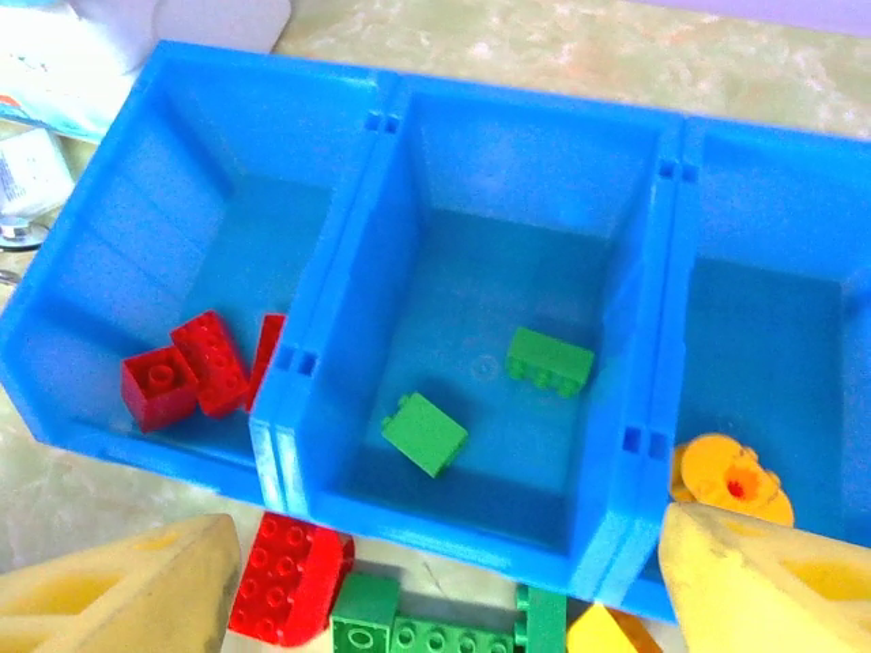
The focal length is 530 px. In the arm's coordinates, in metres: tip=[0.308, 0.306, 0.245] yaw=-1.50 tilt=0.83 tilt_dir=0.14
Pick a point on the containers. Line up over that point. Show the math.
Containers: at (327, 410)
Spot straight below the gripper: (479, 541)
Gap right in the image ~ -0.071 m
Gap up in the image ~ 0.061 m
Image right, in the arm's axes = (cos(yaw), sin(yaw)) = (cos(-1.50), sin(-1.50)) = (0.071, -0.997)
Image up, in the arm's axes = (-sin(yaw), cos(yaw)) = (0.997, 0.071)
Move = gap right * image right + gap up * image up = -0.071 * (0.071, -0.997) + 0.061 * (0.997, 0.071) = (0.056, 0.075) m
Goal = tip + move = (0.308, 0.306) + (0.056, 0.075) = (0.364, 0.381) m
Distance to move = sqrt(0.056**2 + 0.075**2) = 0.094 m
Lined up before the move (within 0.02 m)? 0.094 >= 0.02, so no
